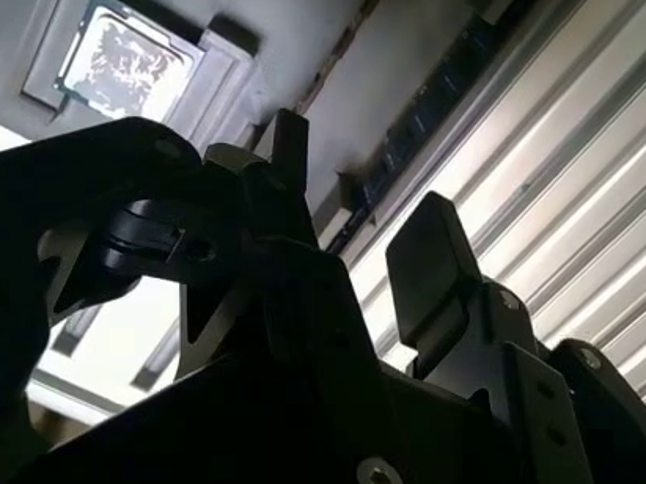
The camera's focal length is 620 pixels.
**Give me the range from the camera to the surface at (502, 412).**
8.9 cm

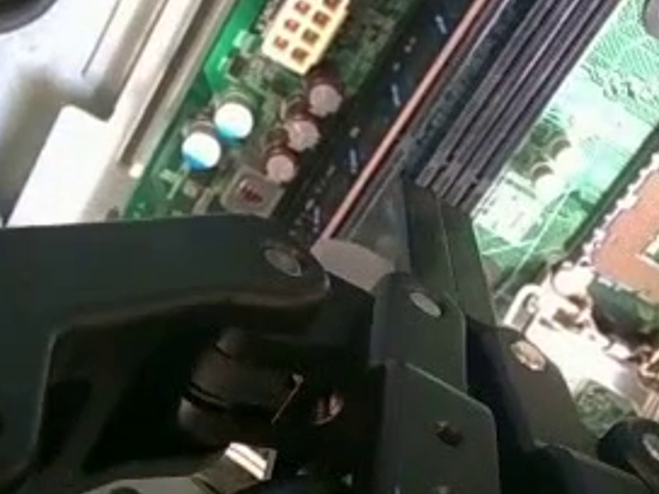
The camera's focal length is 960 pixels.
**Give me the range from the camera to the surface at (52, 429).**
9.1 cm

